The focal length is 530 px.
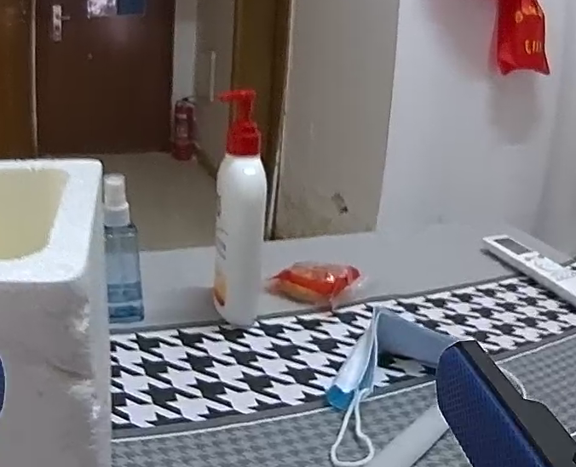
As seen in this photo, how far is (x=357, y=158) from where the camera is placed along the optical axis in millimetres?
1697

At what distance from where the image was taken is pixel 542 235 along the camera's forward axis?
194.2cm

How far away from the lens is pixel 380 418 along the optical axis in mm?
357

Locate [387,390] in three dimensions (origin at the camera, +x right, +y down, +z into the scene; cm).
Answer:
(7.8, 12.0, 38.7)

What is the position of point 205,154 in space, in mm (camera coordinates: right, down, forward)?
(-564, -545, 3560)

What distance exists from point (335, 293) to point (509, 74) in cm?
143.4

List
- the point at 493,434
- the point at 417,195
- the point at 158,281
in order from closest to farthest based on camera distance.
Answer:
1. the point at 493,434
2. the point at 158,281
3. the point at 417,195

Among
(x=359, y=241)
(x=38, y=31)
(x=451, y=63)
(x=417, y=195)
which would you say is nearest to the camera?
(x=359, y=241)

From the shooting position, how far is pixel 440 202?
5.489 feet

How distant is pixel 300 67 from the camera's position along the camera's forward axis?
80.54 inches

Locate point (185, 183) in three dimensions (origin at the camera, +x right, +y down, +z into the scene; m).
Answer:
(-0.642, -0.313, 3.240)

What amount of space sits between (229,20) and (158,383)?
2.865 meters

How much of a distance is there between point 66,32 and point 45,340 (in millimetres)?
3762

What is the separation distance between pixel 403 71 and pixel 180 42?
265.2 cm

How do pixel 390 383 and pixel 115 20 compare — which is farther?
pixel 115 20

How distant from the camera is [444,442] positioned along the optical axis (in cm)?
33.5

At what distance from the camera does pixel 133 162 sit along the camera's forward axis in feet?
11.839

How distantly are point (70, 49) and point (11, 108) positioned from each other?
1.234 m

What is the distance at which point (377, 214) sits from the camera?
63.20 inches

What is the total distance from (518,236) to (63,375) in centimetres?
67.7

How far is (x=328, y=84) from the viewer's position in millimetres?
1837

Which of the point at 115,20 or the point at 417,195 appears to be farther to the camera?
the point at 115,20

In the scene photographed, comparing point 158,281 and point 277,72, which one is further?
point 277,72
